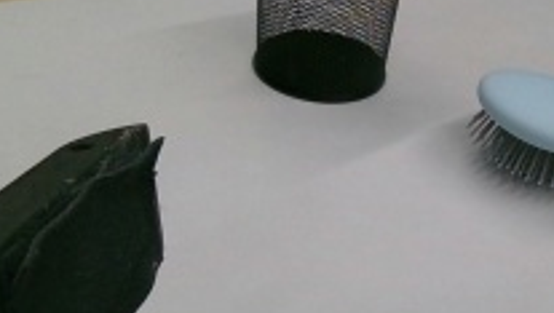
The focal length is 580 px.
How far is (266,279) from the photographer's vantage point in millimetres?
231

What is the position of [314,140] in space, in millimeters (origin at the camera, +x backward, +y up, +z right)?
(-307, 8, 20)

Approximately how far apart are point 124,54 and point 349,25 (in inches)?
5.49

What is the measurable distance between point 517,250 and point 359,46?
0.461 feet

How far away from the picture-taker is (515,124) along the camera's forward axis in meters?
0.27

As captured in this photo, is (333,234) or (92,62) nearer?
(333,234)

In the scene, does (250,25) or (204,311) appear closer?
(204,311)

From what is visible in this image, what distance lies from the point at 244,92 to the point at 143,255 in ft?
0.83

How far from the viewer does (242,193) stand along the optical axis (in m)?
0.27

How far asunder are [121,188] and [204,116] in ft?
0.77

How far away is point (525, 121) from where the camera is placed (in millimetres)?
270

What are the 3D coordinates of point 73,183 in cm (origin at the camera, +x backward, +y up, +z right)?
(-8.0, -0.3, -2.5)

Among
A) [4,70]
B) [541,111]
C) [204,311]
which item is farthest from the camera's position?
[4,70]

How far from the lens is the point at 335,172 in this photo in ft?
0.94

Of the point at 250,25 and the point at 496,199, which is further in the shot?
the point at 250,25

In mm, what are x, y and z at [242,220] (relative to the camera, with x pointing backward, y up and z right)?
(-257, -27, -14)

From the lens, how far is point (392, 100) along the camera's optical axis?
347 mm

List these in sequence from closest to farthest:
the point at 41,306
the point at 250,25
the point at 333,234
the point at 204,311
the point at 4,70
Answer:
the point at 41,306 < the point at 204,311 < the point at 333,234 < the point at 4,70 < the point at 250,25

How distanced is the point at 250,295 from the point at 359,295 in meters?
0.04

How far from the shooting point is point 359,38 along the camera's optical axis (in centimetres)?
31.7

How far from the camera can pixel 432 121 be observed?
332 mm

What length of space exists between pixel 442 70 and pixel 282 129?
137 millimetres

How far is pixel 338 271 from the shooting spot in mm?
235
